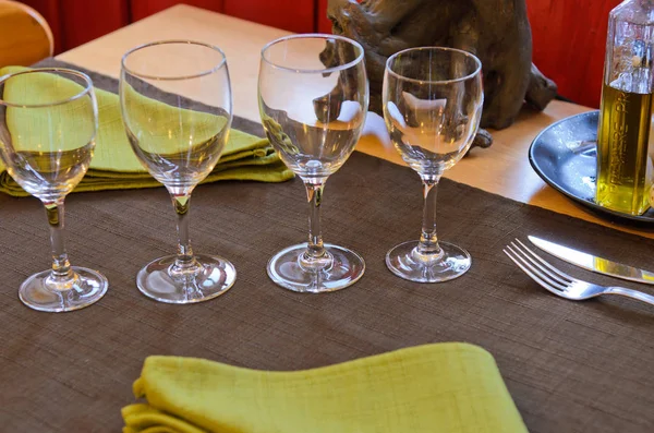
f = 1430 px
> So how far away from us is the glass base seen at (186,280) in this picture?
Around 88 centimetres.
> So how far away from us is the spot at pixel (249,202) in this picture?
Around 97 centimetres.
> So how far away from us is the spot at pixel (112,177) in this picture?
Around 98 centimetres.
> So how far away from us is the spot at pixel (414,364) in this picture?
Around 77 centimetres.
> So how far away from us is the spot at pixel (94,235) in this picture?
Around 93 centimetres.
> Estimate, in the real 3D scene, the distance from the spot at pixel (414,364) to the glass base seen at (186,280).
Around 18 centimetres.
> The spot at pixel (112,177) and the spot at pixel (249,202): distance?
Around 10 centimetres.
